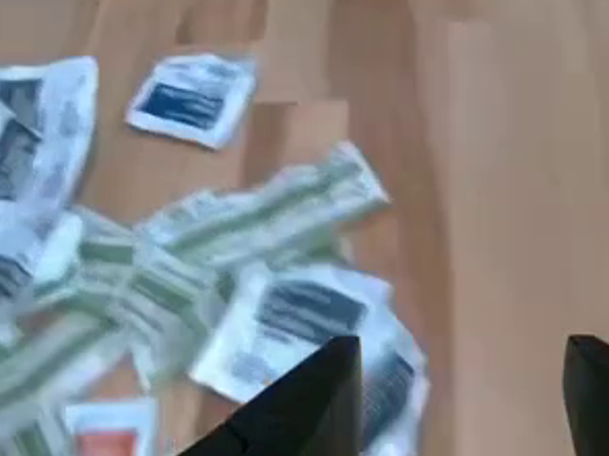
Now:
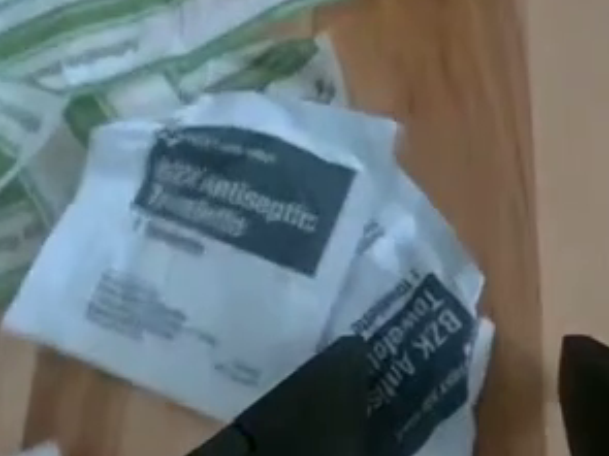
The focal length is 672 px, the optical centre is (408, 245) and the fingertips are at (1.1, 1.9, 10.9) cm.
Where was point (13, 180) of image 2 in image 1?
[189, 312]
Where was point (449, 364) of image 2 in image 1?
[406, 398]
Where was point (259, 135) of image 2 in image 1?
[317, 286]
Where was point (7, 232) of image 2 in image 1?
[184, 339]
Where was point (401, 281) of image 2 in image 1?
[385, 359]
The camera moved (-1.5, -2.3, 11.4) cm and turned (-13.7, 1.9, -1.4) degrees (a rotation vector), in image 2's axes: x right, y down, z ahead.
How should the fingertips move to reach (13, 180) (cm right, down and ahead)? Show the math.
Match in image 1: (189, 312)
Lens distortion: small
With the camera's turn undone = (189, 312) rotated by (13.7, -1.9, 1.4) degrees = (163, 145)
Parallax in x = 163 - 13 = 150 px
Pixels from centre = 163 - 408 = -245 px
Depth = (focal length * move right - pixels from centre * move ahead) / parallax = (672 * (-1.5) - (-245) * 11.4) / 150 = (-1008 - (-2793)) / 150 = 1785 / 150 = 11.9 cm
Right of the camera = (x - centre x) * depth / focal length = (13 - 408) * 11.9 / 672 = -7.0 cm
Down from the camera = (y - centre y) * depth / focal length = (180 - 245) * 11.9 / 672 = -1.2 cm
Offset = (right, down, depth) - fingertips = (-7.0, -1.2, 11.9) - (1.1, 1.9, 10.9) = (-8.1, -3.1, 1.0) cm
Between the fingers? no
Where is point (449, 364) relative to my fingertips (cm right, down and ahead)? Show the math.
Match in image 1: (406, 398)
Lens distortion: small
With the camera's turn undone = (406, 398) rotated by (13.7, -1.9, 1.4) degrees = (382, 234)
Parallax in y = 234 - 364 = -130 px
Pixels from centre = 234 - 245 = -11 px
Depth = (focal length * move down - pixels from centre * move ahead) / parallax = (672 * (-2.3) - (-11) * 11.4) / (-130) = (-1545.6 - (-125.4)) / (-130) = -1420.2 / (-130) = 10.9 cm
Right of the camera = (x - centre x) * depth / focal length = (449 - 408) * 10.9 / 672 = 0.7 cm
Down from the camera = (y - centre y) * depth / focal length = (364 - 245) * 10.9 / 672 = 1.9 cm
Offset = (right, down, depth) - fingertips = (0.7, 1.9, 10.9) - (1.1, 1.9, 10.9) = (-0.4, 0.0, 0.0) cm
Between the fingers? yes
